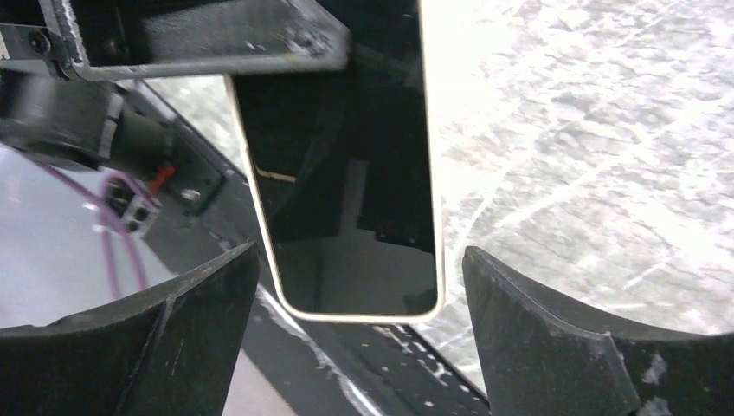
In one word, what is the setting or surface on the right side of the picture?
Tabletop
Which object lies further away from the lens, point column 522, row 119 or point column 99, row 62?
point column 522, row 119
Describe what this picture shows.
A gripper with two dark fingers is around a phone with a black, reflective screen, above a pale, scuffed surface with some dark equipment and a purple cable off to the left.
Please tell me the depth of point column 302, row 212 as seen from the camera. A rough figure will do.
15 cm
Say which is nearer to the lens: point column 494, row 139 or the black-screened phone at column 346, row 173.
the black-screened phone at column 346, row 173
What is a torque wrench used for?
Tightening bolts to a set torque
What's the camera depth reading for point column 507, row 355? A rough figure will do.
10 cm
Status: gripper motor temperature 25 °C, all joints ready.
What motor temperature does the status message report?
The gripper motor temperature is 25 °C.
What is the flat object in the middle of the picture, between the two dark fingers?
A black-screened phone
